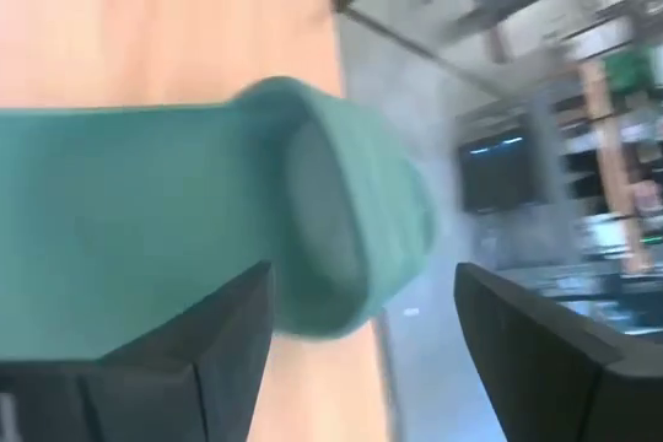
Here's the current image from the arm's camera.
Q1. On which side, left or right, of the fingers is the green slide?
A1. Left.

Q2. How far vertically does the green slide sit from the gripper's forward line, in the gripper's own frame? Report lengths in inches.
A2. Go 0.4 inches up.

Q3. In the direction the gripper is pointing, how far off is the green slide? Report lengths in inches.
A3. The green slide is 1.5 inches ahead.

